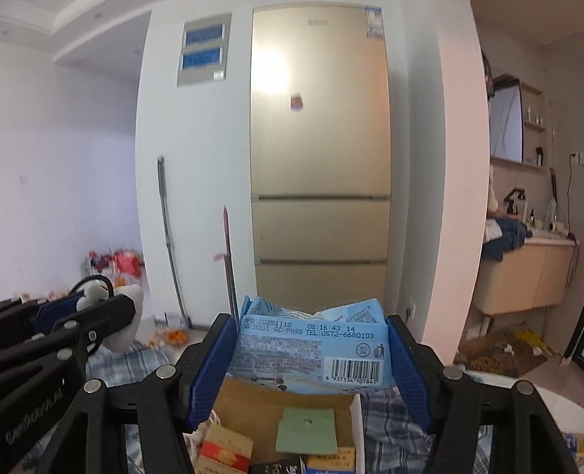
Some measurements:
How far is point <236, 88> beyond point <297, 71> as seen from the camera?
(A) 50.1 centimetres
(B) 14.7 centimetres
(C) 27.1 centimetres
(D) 7.9 centimetres
-> (A) 50.1 centimetres
Along the viewing direction, how far away is point <109, 295>?
(A) 3.1 centimetres
(B) 13.4 centimetres
(C) 28.2 centimetres
(D) 6.4 centimetres
-> (B) 13.4 centimetres
Is point <450, 349> or point <150, 304> the nearer one?
(A) point <150, 304>
(B) point <450, 349>
-> (B) point <450, 349>
